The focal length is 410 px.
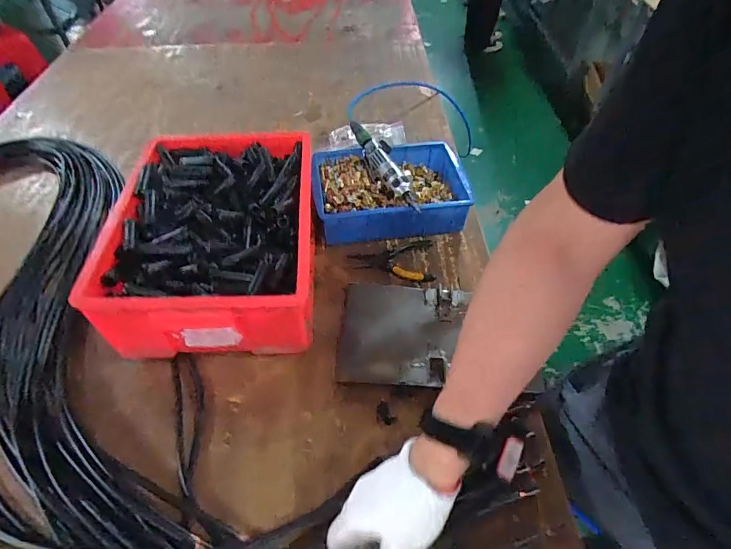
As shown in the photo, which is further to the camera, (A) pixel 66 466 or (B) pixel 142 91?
(B) pixel 142 91

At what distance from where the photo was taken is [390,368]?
24.17 inches

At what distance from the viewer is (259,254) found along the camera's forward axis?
2.091 ft

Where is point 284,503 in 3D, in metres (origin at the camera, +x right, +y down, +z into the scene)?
(-0.100, 0.282, 0.504)

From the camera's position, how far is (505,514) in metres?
0.50

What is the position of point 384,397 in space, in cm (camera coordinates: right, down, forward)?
(2.7, 17.6, 58.5)

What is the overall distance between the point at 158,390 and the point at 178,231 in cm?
23.8

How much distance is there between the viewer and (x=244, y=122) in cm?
122.4

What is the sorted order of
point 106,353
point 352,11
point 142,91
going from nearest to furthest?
point 106,353 < point 142,91 < point 352,11

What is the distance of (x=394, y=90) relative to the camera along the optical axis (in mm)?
1099

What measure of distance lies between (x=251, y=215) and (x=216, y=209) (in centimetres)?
6.0

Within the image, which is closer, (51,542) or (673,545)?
(673,545)

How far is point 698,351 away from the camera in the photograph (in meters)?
0.33

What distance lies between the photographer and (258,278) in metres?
0.60

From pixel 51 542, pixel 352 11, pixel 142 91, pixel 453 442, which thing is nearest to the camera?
pixel 453 442

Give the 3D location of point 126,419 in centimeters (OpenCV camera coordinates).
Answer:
(-33.4, 20.3, 57.2)

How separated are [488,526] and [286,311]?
1.189 feet

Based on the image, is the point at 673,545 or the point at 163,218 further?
the point at 163,218

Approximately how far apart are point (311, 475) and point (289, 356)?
17.3 centimetres

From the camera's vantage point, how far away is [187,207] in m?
0.67

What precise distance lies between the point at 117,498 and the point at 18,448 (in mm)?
178

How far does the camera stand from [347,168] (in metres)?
0.82

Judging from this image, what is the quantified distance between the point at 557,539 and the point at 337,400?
31.4 centimetres
